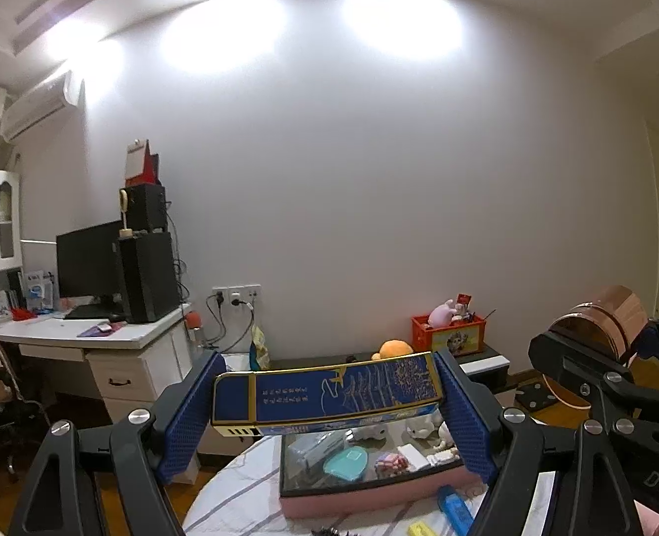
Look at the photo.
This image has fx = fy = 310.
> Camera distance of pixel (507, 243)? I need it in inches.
59.1
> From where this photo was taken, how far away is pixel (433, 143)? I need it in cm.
141.4
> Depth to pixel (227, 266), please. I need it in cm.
142.8
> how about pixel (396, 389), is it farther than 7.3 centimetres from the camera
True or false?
true
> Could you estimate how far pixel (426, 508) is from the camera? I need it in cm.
27.4
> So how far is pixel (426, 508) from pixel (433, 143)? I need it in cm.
153.0
